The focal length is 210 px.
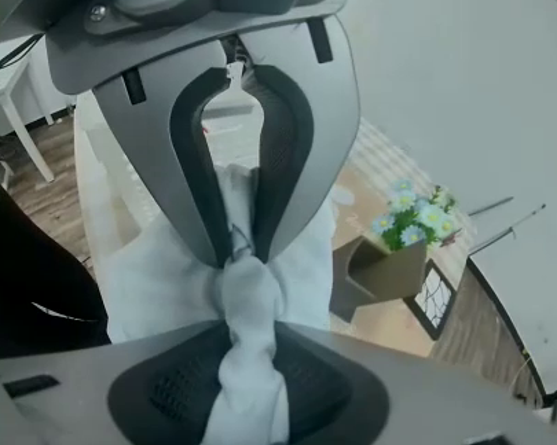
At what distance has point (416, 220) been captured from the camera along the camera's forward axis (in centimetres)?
26.8

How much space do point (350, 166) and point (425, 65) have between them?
152.6 cm

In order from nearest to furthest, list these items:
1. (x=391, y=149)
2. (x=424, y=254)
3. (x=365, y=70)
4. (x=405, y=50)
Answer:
(x=424, y=254) → (x=391, y=149) → (x=405, y=50) → (x=365, y=70)

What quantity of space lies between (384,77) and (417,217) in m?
1.83

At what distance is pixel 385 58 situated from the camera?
1347mm

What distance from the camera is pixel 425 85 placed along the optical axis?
1.26 m

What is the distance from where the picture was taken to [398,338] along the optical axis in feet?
1.04

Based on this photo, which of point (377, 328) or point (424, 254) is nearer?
point (424, 254)

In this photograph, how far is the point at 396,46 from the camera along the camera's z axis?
1.23 m

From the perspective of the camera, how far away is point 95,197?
0.950 feet

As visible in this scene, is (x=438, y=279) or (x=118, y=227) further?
(x=438, y=279)

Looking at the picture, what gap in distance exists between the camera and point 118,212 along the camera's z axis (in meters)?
0.29

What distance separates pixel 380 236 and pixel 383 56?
6.170ft

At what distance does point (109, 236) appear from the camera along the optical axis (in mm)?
266

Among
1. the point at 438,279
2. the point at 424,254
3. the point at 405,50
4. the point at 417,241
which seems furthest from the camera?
the point at 405,50

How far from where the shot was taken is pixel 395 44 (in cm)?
123.0

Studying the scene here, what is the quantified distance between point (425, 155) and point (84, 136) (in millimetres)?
2110

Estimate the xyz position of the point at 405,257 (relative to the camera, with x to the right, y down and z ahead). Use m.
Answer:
(0.158, 0.044, 0.242)

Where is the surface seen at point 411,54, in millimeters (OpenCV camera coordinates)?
(1066, -1267, 1194)

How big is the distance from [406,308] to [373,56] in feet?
6.43

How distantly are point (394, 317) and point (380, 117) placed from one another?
1.86 m

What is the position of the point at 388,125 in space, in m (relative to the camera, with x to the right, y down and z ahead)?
(0.989, -0.841, 1.644)

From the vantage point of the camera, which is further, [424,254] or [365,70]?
[365,70]
